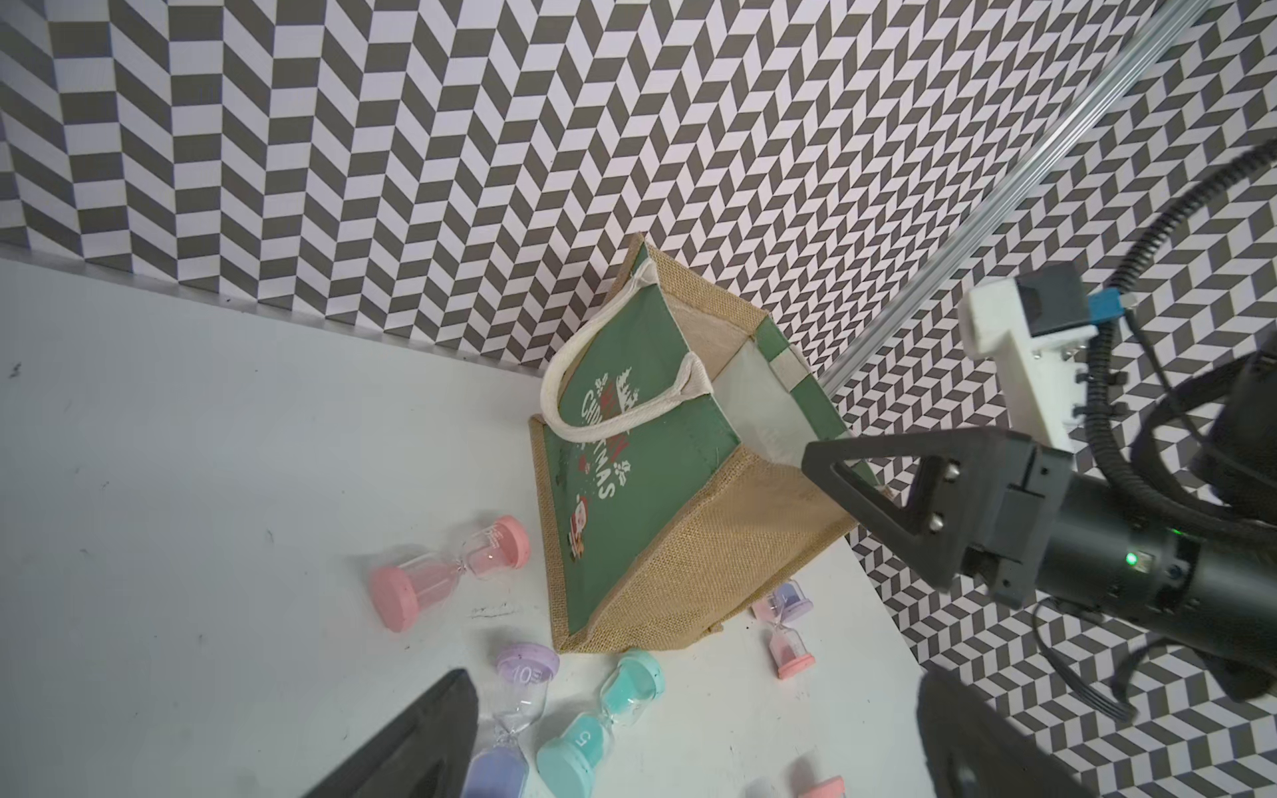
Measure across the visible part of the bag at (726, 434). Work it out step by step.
Physical span ≈ 31.3 cm
Endpoints: (534, 455), (843, 422)
Span in pixels = √((843 - 534)² + (455 - 422)²) = 311 px
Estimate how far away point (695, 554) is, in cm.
31.4
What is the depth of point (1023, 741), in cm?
6.7
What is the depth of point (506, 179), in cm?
42.1
